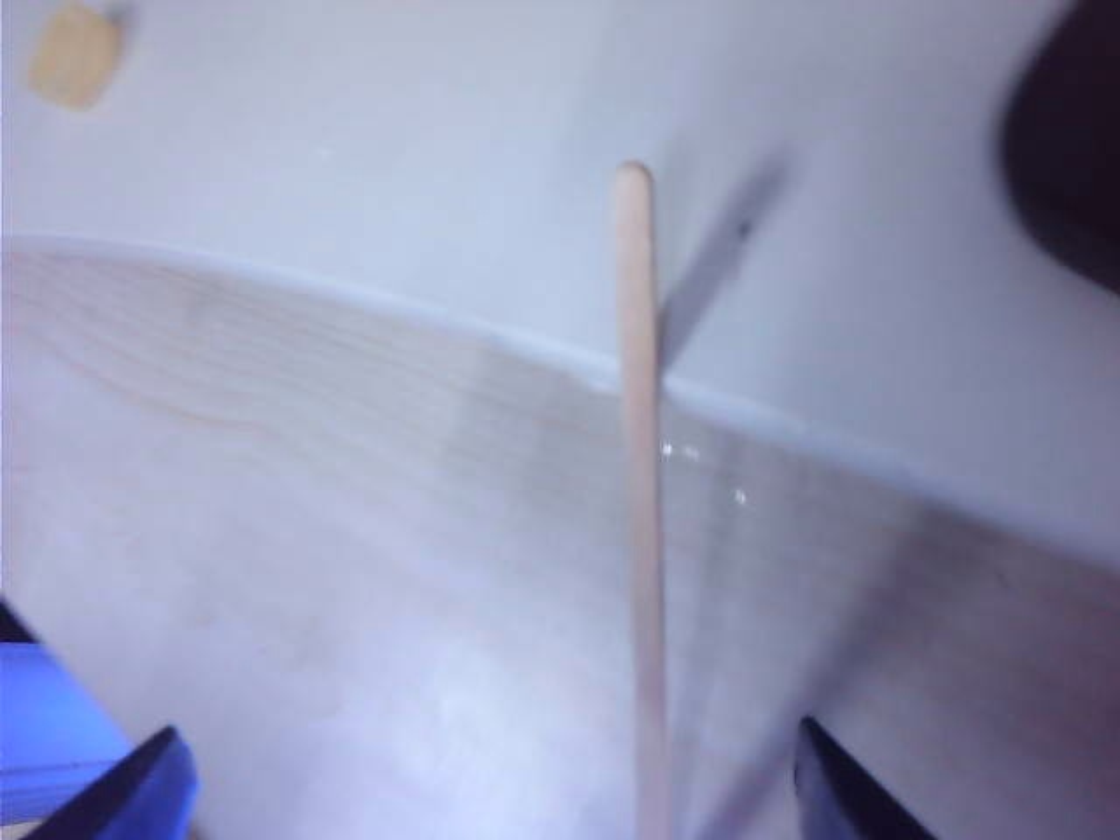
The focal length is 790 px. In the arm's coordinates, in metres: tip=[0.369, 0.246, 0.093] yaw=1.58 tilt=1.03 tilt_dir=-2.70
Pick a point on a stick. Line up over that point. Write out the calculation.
Stick: at (632, 182)
Spot straight below the gripper: (750, 722)
Offset right in the picture ≈ 0.013 m (as if seen from straight overhead; perspective puts the point's pixel left of the landing spot)
Offset up in the picture ≈ 0.078 m
Picture right, in the arm's axes = (cos(yaw), sin(yaw)) = (cos(1.58), sin(1.58)) = (-0.009, 1.000)
Picture up, in the arm's axes = (-sin(yaw), cos(yaw)) = (-1.000, -0.009)
Move = offset right × picture right + offset up × picture up = 0.013 × (-0.009, 1.000) + 0.078 × (-1.000, -0.009) = (-0.078, 0.012) m
New position = tip + move = (0.369, 0.246) + (-0.078, 0.012) = (0.291, 0.258) m
Distance to move = √((-0.078)² + 0.012²) = 0.079 m
Already lined up (within 0.02 m)? 0.079 ≥ 0.02, so no
